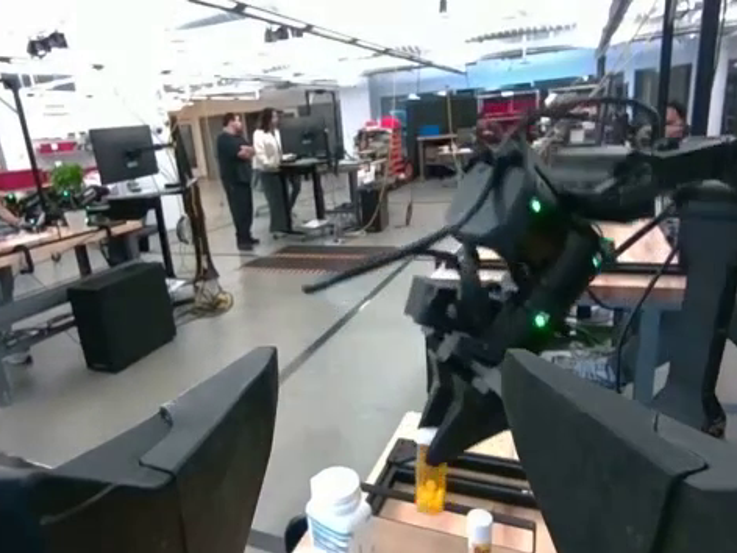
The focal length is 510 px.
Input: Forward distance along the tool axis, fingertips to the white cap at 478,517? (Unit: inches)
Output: 8.1 in
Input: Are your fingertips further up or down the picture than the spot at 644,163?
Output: Down
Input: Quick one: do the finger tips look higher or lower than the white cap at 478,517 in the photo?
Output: Higher
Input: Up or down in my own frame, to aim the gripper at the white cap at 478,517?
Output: Down
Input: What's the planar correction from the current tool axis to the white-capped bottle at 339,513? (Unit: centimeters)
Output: Left by 2.3 cm, down by 25.5 cm
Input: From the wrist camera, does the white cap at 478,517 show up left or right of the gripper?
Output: Right
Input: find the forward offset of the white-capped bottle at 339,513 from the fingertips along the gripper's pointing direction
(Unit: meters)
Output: 0.222 m
